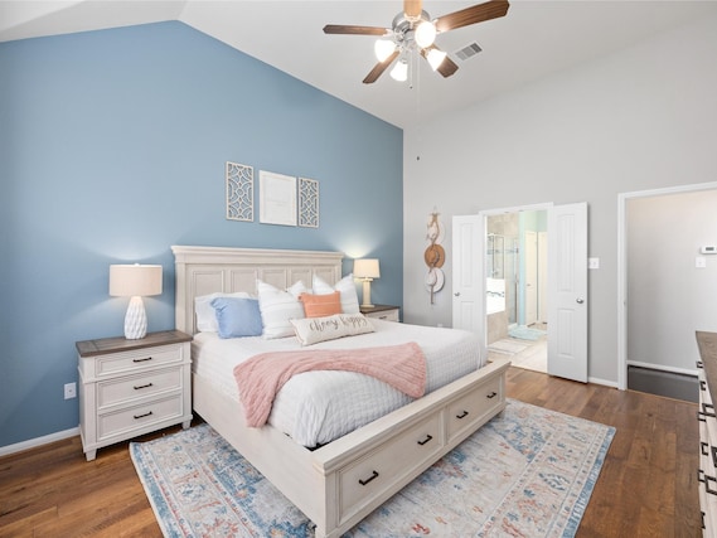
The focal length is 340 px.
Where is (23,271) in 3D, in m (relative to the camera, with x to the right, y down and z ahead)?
(-2.33, 0.02, 2.33)

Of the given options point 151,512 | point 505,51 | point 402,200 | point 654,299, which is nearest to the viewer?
point 151,512

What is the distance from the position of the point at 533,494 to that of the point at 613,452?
86cm

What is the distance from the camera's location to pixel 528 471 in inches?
83.4

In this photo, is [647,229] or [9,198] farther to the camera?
[647,229]

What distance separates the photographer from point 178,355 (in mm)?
2554

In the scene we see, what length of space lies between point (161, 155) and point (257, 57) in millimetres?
1532

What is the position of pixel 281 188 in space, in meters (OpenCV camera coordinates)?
(-0.87, -0.90, 3.81)

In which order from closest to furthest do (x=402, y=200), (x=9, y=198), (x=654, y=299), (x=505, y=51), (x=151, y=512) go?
(x=151, y=512) → (x=9, y=198) → (x=505, y=51) → (x=654, y=299) → (x=402, y=200)

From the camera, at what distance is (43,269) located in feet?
7.89

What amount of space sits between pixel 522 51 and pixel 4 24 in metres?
4.19

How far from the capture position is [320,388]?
1.66 meters

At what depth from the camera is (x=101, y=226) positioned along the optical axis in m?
2.63

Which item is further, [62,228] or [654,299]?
[654,299]

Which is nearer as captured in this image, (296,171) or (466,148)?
(296,171)

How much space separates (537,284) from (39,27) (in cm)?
813

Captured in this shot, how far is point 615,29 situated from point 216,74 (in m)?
3.81

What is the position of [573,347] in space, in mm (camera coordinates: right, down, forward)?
(2392, 868, 3840)

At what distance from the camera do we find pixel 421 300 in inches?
210

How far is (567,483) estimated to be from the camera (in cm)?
202

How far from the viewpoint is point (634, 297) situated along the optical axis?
14.4 feet

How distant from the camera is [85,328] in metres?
2.57

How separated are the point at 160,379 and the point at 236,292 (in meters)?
1.02
